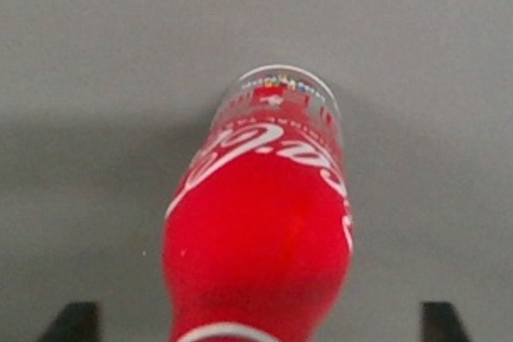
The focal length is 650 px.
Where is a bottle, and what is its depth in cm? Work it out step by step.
Location: (257, 250)
Edges: (166, 277), (334, 298)
Size in pixels = √((334 - 166)² + (298 - 277)²) = 169 px
Real size ≈ 3.6 cm
Depth = focal length · real size / size in pixels = 650 · 3.6 / 169 = 13.8 cm
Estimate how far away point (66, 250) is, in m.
0.298
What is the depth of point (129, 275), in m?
0.301
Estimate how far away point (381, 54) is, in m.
0.275
